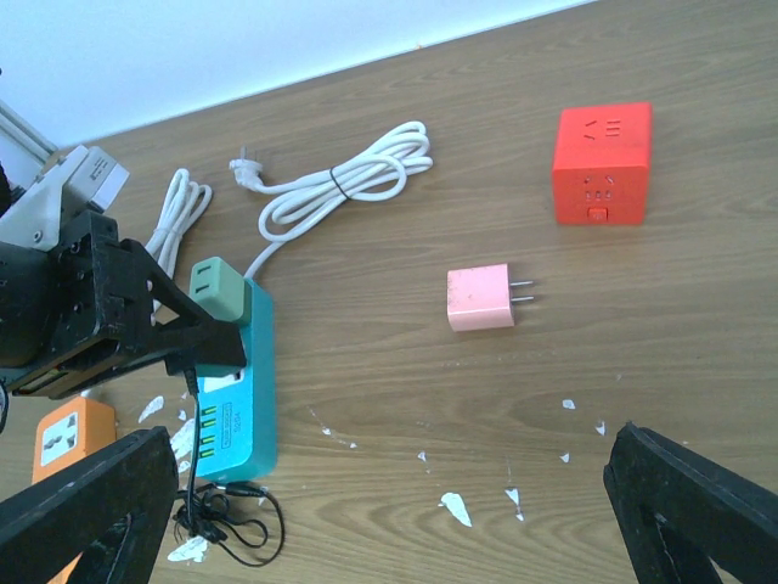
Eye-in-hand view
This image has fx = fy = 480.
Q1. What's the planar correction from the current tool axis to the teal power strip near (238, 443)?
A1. Left by 10.2 cm, down by 15.8 cm.

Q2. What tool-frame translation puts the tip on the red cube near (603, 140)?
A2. Right by 13.9 cm, up by 2.5 cm, forward by 25.2 cm.

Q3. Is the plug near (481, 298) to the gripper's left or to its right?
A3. Right.

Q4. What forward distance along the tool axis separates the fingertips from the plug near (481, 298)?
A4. 21.1 cm.

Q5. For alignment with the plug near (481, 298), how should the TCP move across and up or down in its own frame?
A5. Right by 6.0 cm, down by 7.1 cm.

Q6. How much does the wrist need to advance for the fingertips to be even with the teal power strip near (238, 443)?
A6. 16.9 cm.

